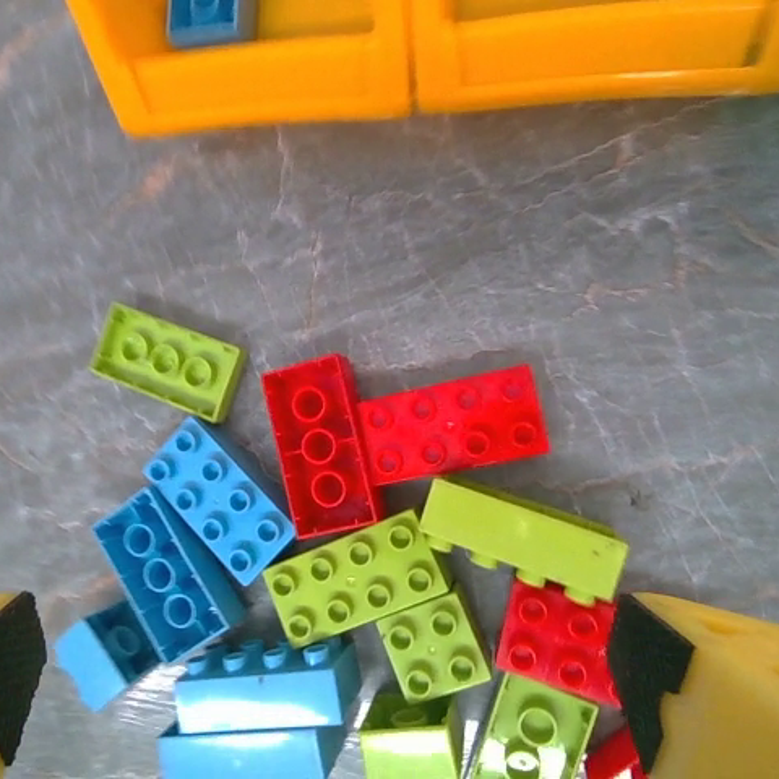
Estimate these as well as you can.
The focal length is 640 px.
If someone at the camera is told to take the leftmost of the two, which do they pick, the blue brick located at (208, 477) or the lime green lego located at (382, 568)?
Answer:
the blue brick
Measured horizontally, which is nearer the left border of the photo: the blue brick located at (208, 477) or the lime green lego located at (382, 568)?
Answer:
the blue brick
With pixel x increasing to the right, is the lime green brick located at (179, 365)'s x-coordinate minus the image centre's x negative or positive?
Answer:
negative
